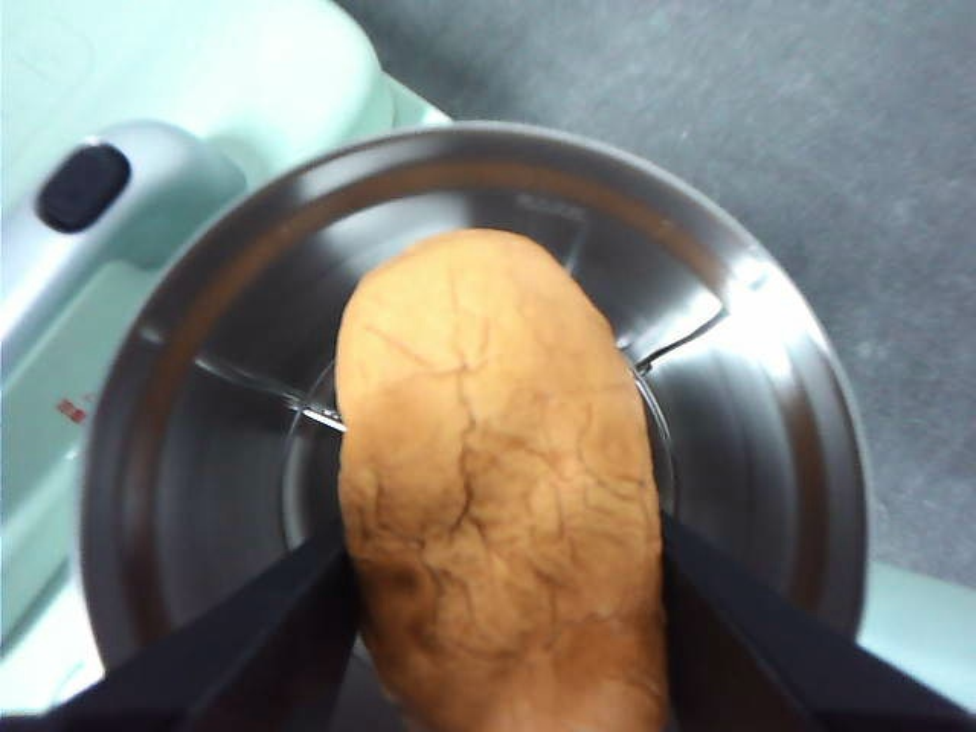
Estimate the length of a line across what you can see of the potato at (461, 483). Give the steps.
Real size ~ 4.5 cm
Edge pixels: (338, 489), (652, 476)
Apparent size = sqrt((652 - 338)**2 + (489 - 476)**2) = 314 px
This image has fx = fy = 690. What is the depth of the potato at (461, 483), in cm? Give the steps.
Depth = focal length * real size / apparent size = 690 * 4.5 / 314 = 9.9 cm
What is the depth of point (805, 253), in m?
0.289
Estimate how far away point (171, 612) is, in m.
0.144
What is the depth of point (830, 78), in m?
0.300
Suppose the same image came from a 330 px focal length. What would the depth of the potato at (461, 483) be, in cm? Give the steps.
Depth = focal length * real size / apparent size = 330 * 4.5 / 314 = 4.7 cm
